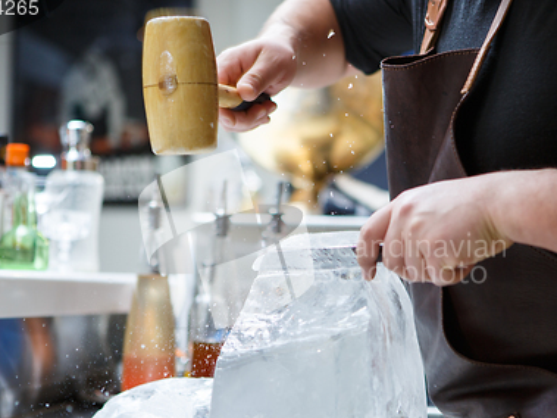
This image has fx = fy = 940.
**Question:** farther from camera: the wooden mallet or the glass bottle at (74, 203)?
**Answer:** glass bottle

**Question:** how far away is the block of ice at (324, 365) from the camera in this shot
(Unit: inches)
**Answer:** 37

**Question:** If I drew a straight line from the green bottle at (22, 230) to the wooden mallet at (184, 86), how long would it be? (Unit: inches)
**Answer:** 28

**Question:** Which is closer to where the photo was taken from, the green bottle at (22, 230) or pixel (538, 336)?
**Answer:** pixel (538, 336)

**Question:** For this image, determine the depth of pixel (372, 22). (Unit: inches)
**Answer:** 52

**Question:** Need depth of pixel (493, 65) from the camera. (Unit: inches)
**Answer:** 38

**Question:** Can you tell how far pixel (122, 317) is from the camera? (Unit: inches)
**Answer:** 57

